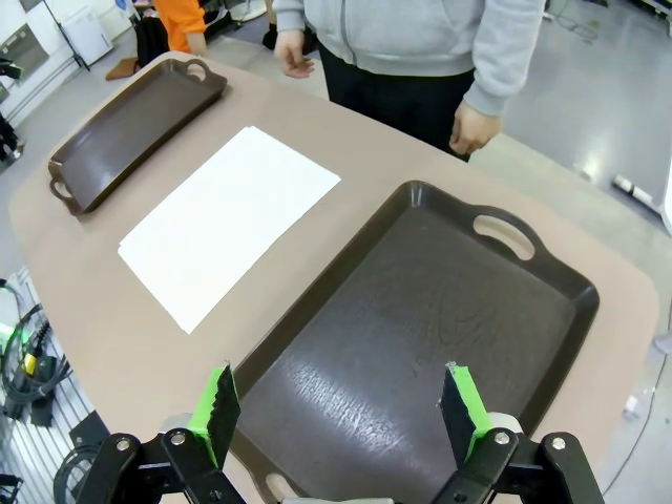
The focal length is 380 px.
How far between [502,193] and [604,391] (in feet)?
0.95

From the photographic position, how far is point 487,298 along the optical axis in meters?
0.41

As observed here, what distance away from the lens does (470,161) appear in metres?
1.61

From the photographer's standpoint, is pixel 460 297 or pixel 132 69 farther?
pixel 132 69

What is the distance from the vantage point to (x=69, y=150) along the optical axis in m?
0.69

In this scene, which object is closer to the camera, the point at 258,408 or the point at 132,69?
the point at 258,408

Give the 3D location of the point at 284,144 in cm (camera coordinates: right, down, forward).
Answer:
(-8.5, -18.9, 58.0)

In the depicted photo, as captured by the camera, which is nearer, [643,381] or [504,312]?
[504,312]

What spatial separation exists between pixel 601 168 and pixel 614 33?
73.37 inches

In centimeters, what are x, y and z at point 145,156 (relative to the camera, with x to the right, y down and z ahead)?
(-34.9, -19.3, 61.1)

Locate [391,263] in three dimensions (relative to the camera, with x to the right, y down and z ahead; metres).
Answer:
(0.064, 0.000, 0.451)

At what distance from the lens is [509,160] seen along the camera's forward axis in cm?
158.6

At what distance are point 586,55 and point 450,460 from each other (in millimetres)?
2842

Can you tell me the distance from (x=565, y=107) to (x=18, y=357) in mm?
2512

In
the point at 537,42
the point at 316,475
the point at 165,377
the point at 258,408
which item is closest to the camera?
the point at 316,475

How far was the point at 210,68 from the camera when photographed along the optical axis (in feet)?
2.37

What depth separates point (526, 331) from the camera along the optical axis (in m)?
0.39

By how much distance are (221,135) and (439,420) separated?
556 millimetres

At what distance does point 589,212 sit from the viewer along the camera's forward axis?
4.580ft

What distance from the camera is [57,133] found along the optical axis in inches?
99.09

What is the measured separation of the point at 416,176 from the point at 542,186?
50.50 inches

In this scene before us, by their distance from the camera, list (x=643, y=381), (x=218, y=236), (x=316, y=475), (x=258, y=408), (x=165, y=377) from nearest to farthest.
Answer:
(x=316, y=475)
(x=258, y=408)
(x=165, y=377)
(x=218, y=236)
(x=643, y=381)

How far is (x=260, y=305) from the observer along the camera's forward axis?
0.46 m
